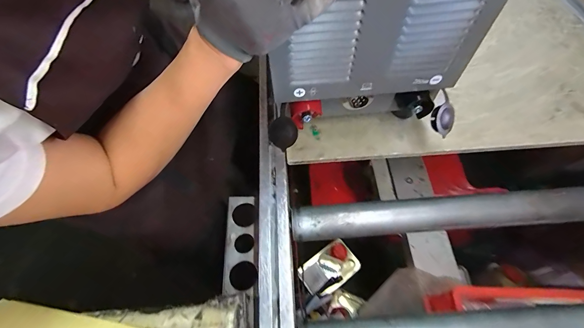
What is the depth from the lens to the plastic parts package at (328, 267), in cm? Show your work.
Edge pixels: (306, 288), (351, 251)
Actual span across the view ≈ 16.7 cm
Apparent span = √((351 − 306)² + (288 − 251)²) = 58 px
Focal length ≈ 280 px
Distance from the camera = focal length × actual span ÷ apparent span = 280 × 16.7 ÷ 58 = 80.6 cm
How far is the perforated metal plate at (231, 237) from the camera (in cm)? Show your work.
Edge pixels: (243, 196), (237, 292)
Actual span across the view ≈ 14.3 cm
Apparent span = √((243 − 237)² + (292 − 196)²) = 96 px
Distance from the camera = focal length × actual span ÷ apparent span = 280 × 14.3 ÷ 96 = 41.7 cm
